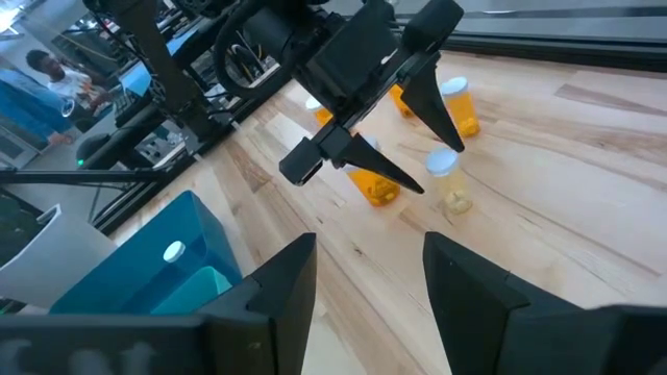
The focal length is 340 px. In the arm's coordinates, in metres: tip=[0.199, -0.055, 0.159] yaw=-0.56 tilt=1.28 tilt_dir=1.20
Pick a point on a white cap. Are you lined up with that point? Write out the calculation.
White cap: pixel (443, 157)
Going straight down, the gripper lands: below the image
Error right in the image ~ 0.026 m
Error up in the image ~ 0.160 m
Image right, in the arm's axes = (cos(yaw), sin(yaw)) = (cos(-0.56), sin(-0.56)) = (0.847, -0.531)
Image up, in the arm's axes = (-sin(yaw), cos(yaw)) = (0.531, 0.847)
Move = error right * image right + error up * image up = 0.026 * (0.847, -0.531) + 0.160 * (0.531, 0.847) = (0.107, 0.122) m
Goal = tip + move = (0.199, -0.055) + (0.107, 0.122) = (0.306, 0.067) m
Distance to move = sqrt(0.107**2 + 0.122**2) = 0.162 m
Lined up (within 0.02 m)? 0.162 >= 0.02, so no
